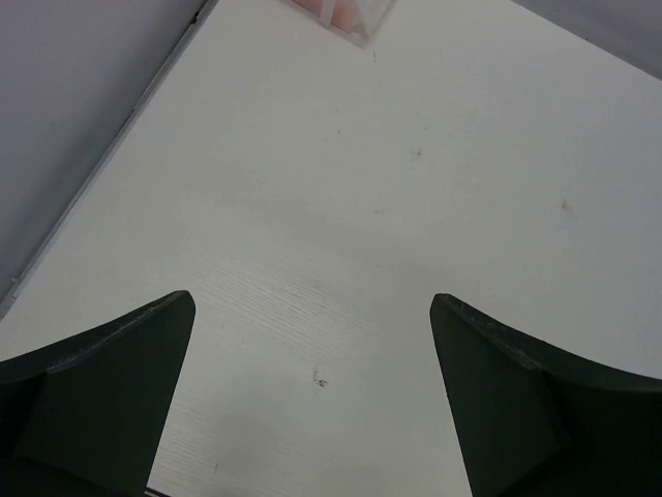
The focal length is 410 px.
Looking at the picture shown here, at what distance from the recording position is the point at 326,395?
0.383 meters

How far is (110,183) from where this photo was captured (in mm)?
400

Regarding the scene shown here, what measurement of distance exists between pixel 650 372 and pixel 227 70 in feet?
1.888

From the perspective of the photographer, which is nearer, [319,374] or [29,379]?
[29,379]

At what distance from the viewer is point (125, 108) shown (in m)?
0.435

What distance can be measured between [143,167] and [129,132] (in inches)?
1.71

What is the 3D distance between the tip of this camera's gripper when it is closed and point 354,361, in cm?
26.1

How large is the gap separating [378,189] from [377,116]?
91 mm

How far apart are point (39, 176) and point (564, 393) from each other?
46.5 cm

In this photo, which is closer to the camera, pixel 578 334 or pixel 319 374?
pixel 319 374

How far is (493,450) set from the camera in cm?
9.5

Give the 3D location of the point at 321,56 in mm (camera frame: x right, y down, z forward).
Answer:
(-7, -232, 471)

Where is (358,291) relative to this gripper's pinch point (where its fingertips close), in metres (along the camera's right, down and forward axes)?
(0.037, 0.020, 0.261)

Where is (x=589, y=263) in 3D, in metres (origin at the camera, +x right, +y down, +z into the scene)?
(0.302, 0.010, 0.460)

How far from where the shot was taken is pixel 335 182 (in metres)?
0.435

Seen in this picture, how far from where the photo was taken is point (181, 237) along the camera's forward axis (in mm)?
396

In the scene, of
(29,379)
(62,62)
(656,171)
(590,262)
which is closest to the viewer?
(29,379)

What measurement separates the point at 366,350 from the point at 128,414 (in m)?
0.314

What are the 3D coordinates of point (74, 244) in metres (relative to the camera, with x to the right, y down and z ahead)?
(-0.240, -0.009, 0.381)

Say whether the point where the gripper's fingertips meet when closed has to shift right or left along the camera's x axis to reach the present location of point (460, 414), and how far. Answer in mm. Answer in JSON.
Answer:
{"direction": "right", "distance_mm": 45}

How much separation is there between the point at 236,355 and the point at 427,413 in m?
0.194

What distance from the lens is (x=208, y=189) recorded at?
0.412 m

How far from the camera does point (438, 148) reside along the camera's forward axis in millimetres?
465

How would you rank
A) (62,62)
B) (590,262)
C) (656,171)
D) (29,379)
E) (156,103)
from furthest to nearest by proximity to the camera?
(656,171), (590,262), (156,103), (62,62), (29,379)

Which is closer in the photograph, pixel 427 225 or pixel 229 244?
pixel 229 244

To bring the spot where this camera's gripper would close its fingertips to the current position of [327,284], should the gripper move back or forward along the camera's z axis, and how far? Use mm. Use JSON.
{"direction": "forward", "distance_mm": 258}

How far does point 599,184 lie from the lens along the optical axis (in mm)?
489
